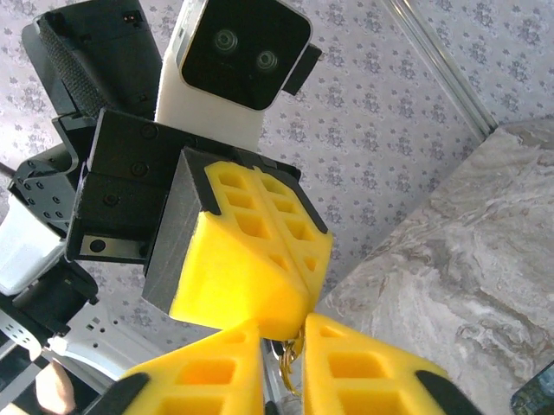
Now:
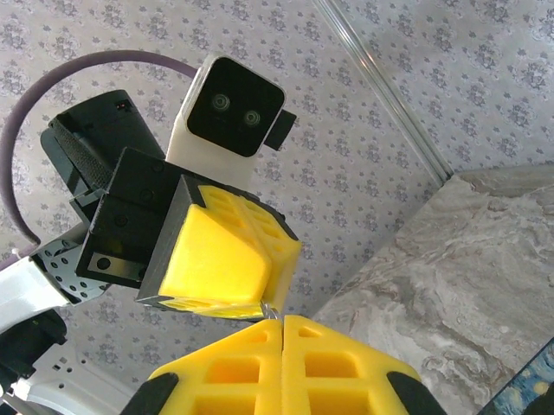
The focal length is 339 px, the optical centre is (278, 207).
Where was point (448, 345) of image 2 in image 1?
[486, 313]
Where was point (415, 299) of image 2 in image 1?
[450, 264]
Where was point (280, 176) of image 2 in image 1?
[305, 137]
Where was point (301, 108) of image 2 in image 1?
[325, 62]
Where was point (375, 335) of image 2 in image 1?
[406, 301]
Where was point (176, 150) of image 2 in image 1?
moved
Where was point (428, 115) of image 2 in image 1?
[469, 60]
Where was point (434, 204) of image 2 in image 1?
[475, 161]
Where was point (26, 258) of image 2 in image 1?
moved
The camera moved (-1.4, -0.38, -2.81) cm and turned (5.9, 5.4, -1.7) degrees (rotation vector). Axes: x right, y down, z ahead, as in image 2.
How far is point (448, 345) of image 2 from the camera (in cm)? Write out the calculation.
In image 1: (486, 313)
Lens distortion: small
Without the rotation = (486, 313) rotated by (-5.9, -5.4, 1.7) degrees = (448, 352)
Disparity in y = 352 − 345 = 7 px, too small to triangulate
Depth ≈ 45.4 cm
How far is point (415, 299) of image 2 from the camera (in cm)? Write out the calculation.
In image 1: (450, 264)
Lens distortion: small
Without the rotation = (450, 264) rotated by (-5.9, -5.4, 1.7) degrees = (413, 302)
Disparity in y = 302 − 299 = 3 px, too small to triangulate
Depth ≈ 56.7 cm
